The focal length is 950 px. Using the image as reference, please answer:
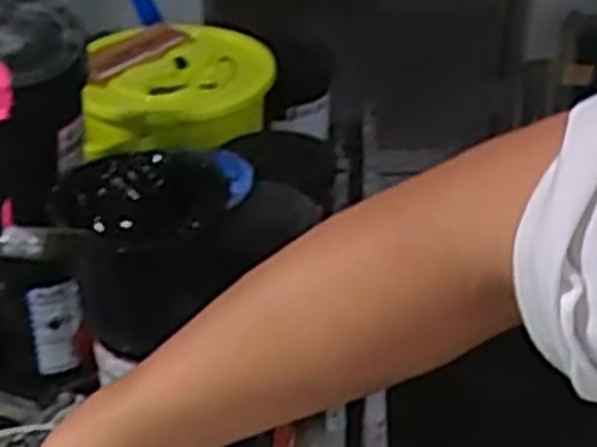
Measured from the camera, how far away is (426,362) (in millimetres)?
416

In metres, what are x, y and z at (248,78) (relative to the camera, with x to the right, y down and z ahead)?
(-0.052, -0.146, 0.971)

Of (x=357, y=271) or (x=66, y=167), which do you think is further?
(x=66, y=167)

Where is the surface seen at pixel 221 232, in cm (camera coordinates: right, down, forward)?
(-6.2, 0.8, 76.0)

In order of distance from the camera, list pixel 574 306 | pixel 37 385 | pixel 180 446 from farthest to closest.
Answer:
pixel 37 385
pixel 180 446
pixel 574 306

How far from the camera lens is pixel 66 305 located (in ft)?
2.653

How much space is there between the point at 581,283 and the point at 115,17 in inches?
91.09

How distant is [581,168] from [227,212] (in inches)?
17.57

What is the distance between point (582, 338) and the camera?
0.334 metres

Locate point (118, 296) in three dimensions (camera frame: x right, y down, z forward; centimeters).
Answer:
(-13.1, 5.3, 68.4)

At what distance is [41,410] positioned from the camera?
2.757ft

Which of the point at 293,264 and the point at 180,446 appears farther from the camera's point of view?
the point at 180,446

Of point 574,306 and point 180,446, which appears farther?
point 180,446

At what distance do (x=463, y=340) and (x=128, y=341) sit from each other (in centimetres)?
36.3

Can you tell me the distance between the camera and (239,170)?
34.75 inches

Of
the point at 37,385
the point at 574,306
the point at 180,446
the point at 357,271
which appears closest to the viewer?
the point at 574,306

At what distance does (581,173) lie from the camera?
0.333 metres

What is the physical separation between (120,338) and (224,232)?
0.122m

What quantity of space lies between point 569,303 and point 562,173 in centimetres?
4.4

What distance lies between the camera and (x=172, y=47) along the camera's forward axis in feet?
3.272

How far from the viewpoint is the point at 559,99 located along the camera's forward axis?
2515 mm

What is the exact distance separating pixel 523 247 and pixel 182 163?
426mm

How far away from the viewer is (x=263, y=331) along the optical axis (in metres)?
0.417
